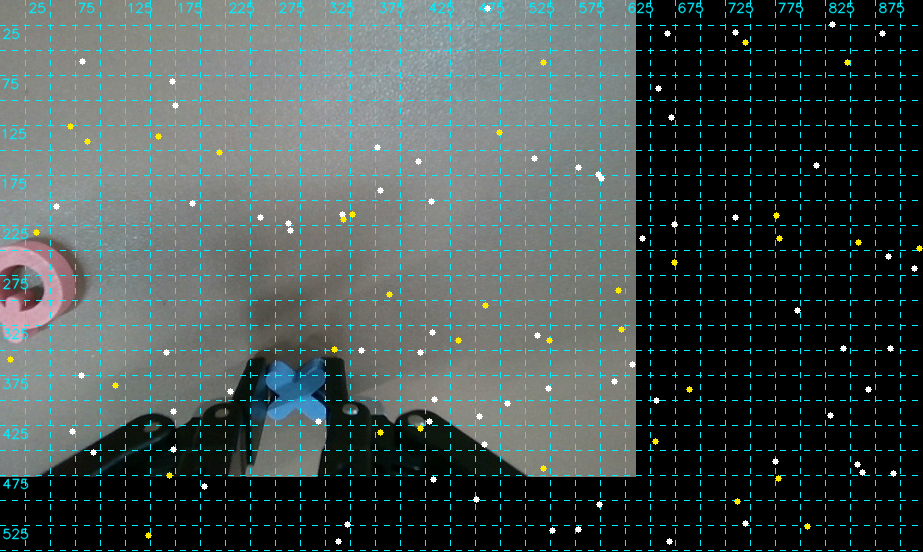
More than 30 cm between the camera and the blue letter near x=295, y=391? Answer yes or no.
no
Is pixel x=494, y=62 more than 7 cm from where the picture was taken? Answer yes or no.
yes
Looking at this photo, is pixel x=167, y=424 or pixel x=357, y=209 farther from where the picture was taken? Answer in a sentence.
My answer is pixel x=357, y=209.
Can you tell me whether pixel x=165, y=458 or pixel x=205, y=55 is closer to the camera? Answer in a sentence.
Pixel x=165, y=458 is the nearer one.
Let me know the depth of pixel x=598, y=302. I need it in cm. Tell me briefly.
Somewhere near 15.5 cm.
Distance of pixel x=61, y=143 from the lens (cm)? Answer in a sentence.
The camera is 13.9 cm from pixel x=61, y=143.
